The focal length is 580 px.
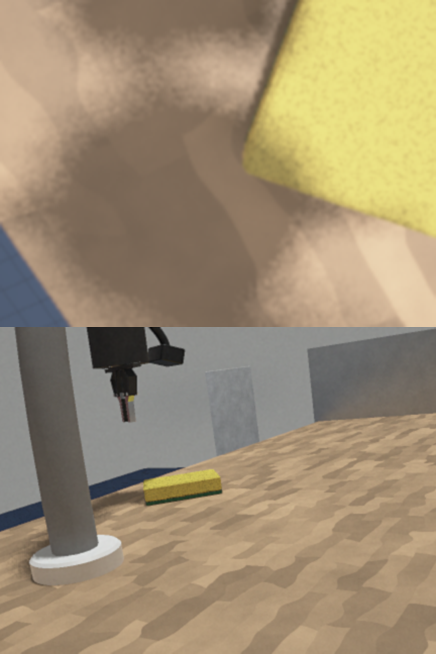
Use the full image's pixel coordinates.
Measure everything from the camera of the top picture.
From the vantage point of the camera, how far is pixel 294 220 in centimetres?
21.1

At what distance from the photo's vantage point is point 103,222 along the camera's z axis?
21.8 centimetres

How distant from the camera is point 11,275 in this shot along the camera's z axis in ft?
4.21

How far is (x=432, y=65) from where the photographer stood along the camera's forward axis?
0.16 metres

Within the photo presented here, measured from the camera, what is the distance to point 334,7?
160 mm

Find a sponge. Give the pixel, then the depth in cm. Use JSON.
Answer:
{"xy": [428, 13], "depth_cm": 15.8}

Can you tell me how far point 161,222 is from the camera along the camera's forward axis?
0.22m

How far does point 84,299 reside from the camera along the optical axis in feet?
0.75

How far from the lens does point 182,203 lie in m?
0.21
